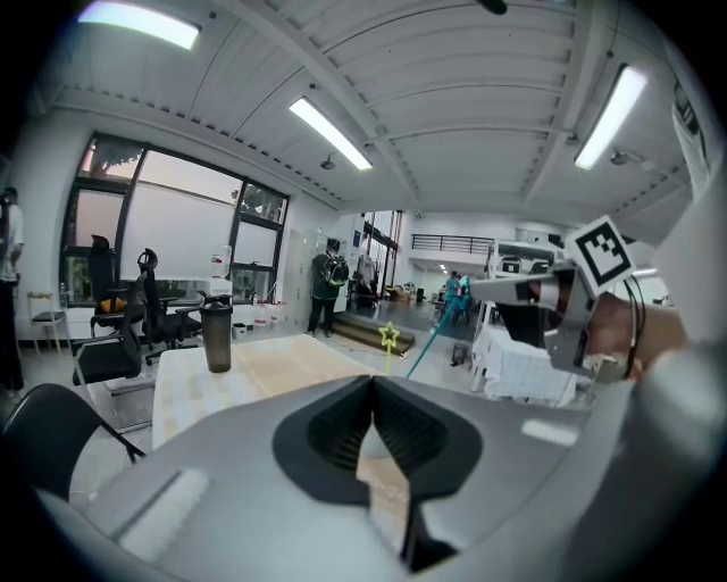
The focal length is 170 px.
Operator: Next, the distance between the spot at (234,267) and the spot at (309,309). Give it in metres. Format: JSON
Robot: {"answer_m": 1.49}
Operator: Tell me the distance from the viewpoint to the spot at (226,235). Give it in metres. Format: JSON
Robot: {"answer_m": 2.20}
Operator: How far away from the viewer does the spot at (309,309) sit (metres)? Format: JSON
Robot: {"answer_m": 3.02}
